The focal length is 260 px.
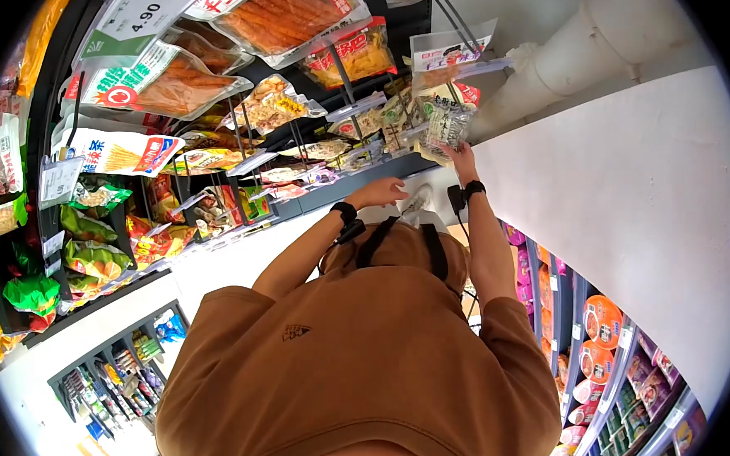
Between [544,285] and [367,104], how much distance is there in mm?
1064

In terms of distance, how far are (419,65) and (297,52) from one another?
20.9cm

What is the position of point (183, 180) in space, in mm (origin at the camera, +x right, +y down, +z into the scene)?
(-595, -159, 679)

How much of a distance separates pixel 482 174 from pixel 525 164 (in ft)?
1.07

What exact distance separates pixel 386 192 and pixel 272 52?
0.38m

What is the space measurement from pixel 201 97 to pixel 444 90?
55.8cm

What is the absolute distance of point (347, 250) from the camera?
549 millimetres

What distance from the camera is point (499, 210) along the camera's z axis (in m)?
0.74

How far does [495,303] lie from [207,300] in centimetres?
42.0

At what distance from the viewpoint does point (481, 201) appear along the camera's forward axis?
0.51 m

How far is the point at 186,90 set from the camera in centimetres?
23.8

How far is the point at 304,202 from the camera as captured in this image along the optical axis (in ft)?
4.57

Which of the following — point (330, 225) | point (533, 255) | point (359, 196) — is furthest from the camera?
point (533, 255)

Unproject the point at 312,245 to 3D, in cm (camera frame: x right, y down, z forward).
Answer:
(-9.3, 3.1, 45.0)

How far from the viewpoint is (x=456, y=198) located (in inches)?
22.78

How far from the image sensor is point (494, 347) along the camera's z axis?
26.9 centimetres

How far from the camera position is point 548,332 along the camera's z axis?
89.9 centimetres

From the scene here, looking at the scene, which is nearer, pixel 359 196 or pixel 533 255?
pixel 359 196

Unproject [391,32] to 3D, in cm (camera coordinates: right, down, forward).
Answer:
(7.1, -49.9, 51.1)

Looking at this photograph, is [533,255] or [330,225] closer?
[330,225]

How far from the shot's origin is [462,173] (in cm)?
59.2

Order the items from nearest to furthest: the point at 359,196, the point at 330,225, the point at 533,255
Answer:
the point at 330,225 < the point at 359,196 < the point at 533,255
